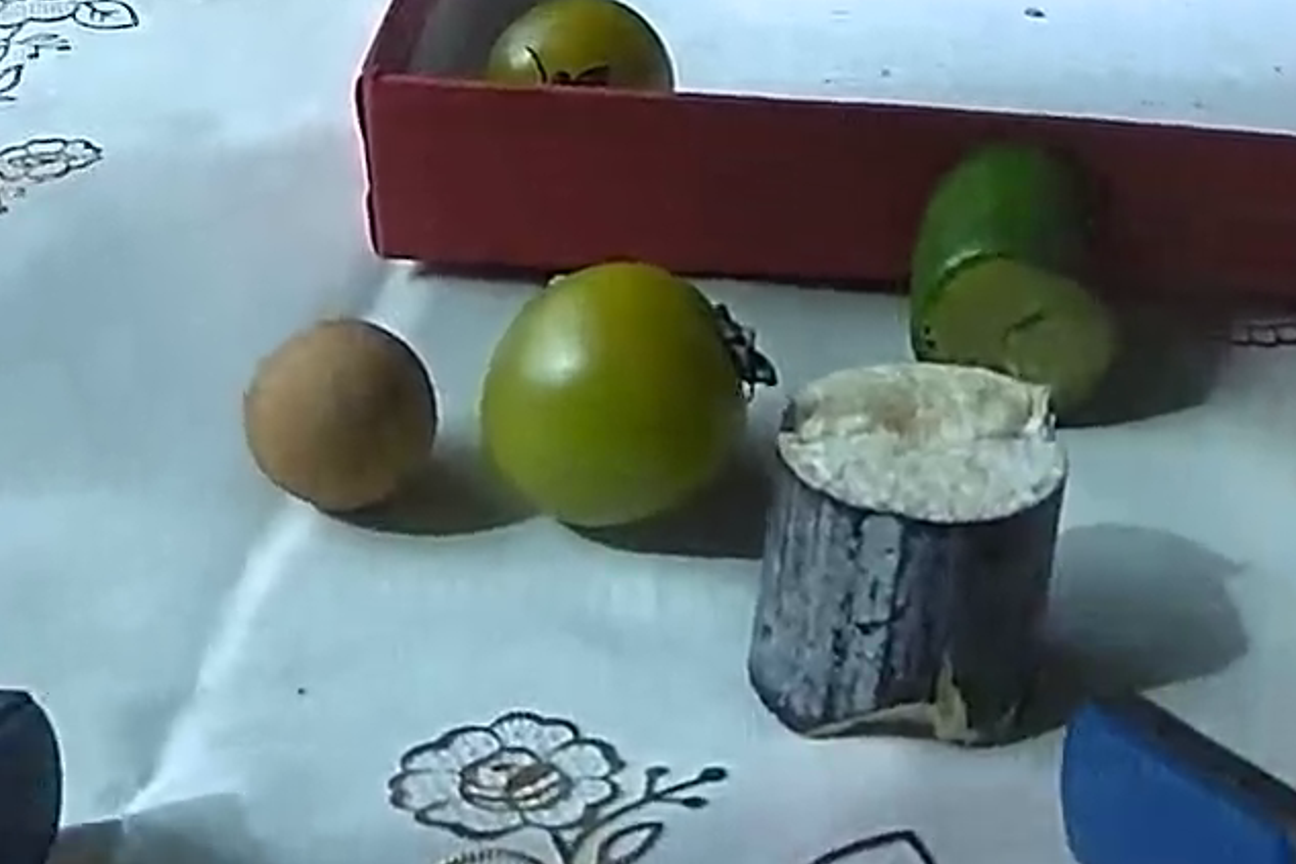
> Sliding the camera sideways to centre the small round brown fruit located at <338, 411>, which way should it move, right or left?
left
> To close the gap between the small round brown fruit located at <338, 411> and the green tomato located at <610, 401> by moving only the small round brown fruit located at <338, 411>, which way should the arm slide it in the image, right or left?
right
